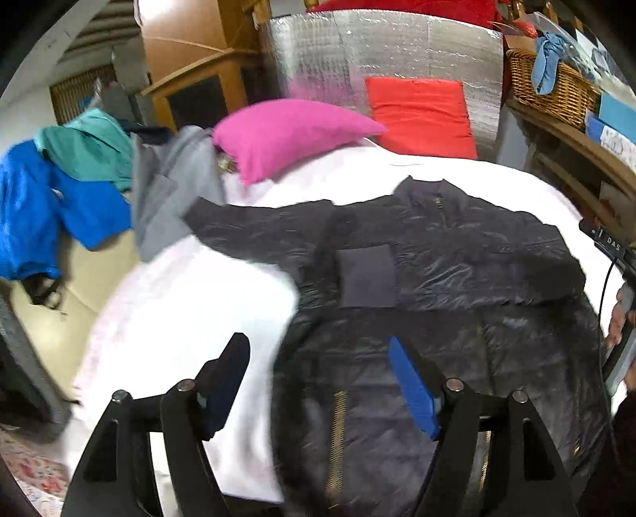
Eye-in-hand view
Query: Estimate the distance between the camera and the bed near (179, 318). (in mm)
Result: 347 millimetres
Query: Tell me the distance from the viewpoint to the jacket near (457, 259). (in mm)
Result: 289 millimetres
Query: What is the depth value of the surface at (271, 197)? (in mm)
Result: 581 millimetres
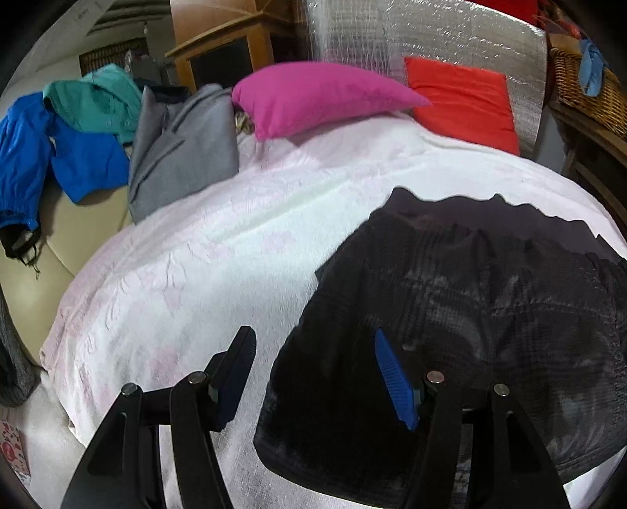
Query: Estimate the distance between the camera and the red pillow near (463, 101). (in mm)
Result: 524 millimetres
Query: Tell me the distance from the viewpoint to the large black jacket near (470, 313). (in mm)
Result: 124 millimetres
Query: What is the depth value of the surface at (261, 163)? (in mm)
Result: 487 millimetres
